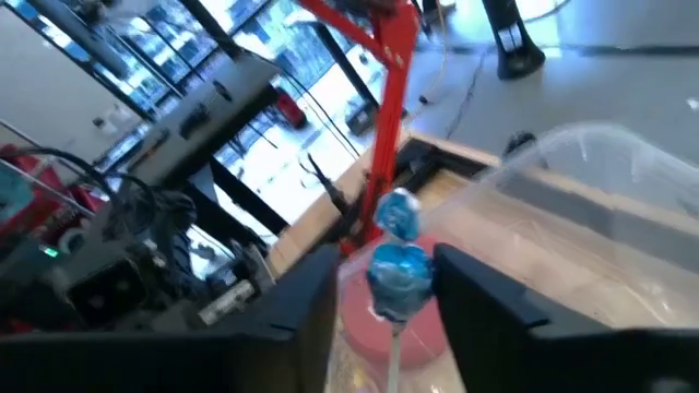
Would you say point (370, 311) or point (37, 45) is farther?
point (37, 45)

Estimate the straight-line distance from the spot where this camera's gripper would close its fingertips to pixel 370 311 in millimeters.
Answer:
294

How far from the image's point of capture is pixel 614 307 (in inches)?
11.14

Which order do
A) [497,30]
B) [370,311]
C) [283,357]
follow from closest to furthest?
[283,357], [370,311], [497,30]

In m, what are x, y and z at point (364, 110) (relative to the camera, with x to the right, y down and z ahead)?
(0.056, -0.630, 2.592)

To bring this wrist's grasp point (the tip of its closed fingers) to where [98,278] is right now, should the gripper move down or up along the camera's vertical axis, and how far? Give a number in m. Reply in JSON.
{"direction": "down", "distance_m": 0.038}

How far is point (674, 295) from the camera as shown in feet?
0.875

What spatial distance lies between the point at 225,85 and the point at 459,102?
1.547 m

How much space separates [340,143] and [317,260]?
2.473m

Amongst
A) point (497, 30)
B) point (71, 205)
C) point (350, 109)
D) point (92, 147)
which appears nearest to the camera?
point (71, 205)

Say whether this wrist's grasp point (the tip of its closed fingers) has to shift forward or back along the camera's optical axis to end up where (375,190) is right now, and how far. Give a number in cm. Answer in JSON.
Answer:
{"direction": "forward", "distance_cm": 23.4}

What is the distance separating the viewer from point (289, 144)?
2939 mm

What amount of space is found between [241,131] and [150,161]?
0.840 ft

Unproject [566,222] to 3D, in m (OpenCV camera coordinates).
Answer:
(0.208, 0.025, 0.351)

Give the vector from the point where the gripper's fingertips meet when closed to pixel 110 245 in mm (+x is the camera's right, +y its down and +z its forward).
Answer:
(-190, 16, 147)

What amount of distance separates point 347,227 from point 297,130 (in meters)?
2.647

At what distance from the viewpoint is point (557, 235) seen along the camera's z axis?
1.139ft

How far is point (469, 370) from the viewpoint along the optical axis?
0.081 m

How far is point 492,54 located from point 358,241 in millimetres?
2311

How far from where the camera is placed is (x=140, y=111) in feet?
7.347

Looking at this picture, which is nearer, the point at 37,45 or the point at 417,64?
the point at 37,45

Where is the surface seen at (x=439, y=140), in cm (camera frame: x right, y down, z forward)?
(12.1, -8.3, 51.9)

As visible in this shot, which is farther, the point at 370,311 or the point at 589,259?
the point at 370,311

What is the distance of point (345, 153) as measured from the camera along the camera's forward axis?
241.7cm

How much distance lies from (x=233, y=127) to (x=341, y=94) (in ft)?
7.493

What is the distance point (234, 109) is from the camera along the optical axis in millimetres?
811

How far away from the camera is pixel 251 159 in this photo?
3120 millimetres
